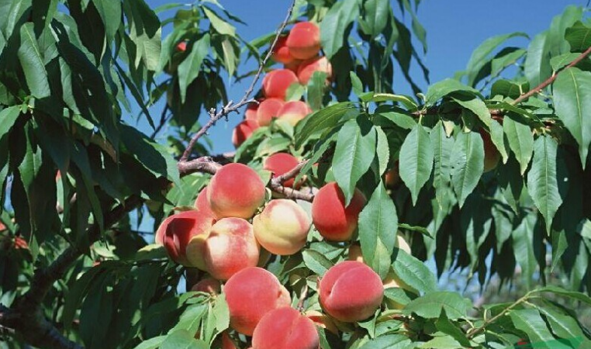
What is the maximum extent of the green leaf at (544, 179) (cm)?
11.2

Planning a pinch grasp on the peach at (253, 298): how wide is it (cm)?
7.5

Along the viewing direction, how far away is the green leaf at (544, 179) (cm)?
127.7

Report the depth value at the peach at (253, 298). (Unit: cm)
124.8

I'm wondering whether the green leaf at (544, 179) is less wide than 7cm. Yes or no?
Yes.

